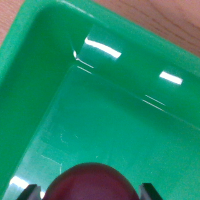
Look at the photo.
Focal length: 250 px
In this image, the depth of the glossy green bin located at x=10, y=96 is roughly eighteen centimetres.
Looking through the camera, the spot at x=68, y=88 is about twenty-nine centimetres away.
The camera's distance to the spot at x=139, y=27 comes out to sixteen centimetres.
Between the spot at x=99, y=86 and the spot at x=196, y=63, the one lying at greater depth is the spot at x=99, y=86.
